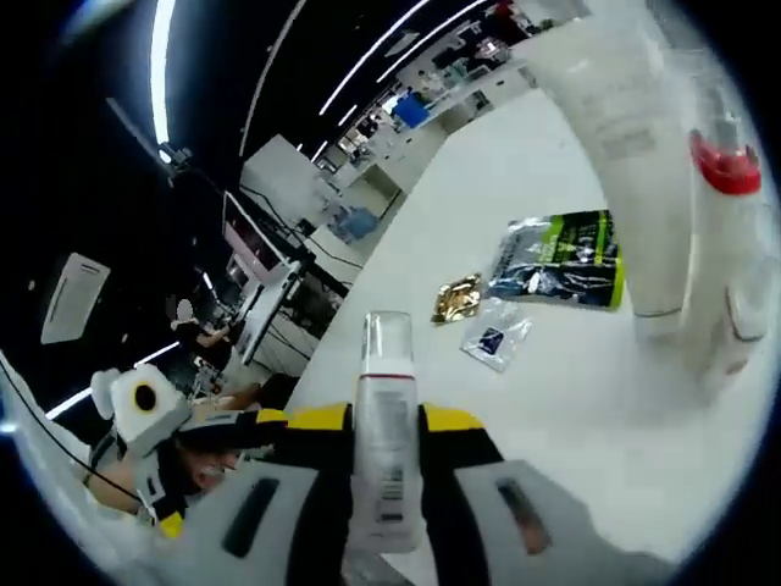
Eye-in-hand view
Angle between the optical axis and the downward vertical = 64 deg
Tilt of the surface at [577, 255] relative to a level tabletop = 1 deg
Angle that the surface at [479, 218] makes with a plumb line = 90 deg
